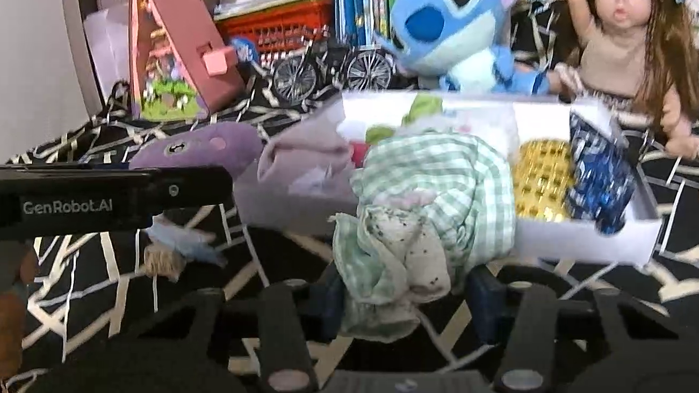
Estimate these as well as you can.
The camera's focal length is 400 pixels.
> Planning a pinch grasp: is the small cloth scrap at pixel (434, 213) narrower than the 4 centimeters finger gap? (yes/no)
no
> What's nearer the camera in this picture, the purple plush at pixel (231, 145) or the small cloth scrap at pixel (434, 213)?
the small cloth scrap
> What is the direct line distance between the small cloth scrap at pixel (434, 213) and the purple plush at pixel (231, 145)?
~0.116 meters
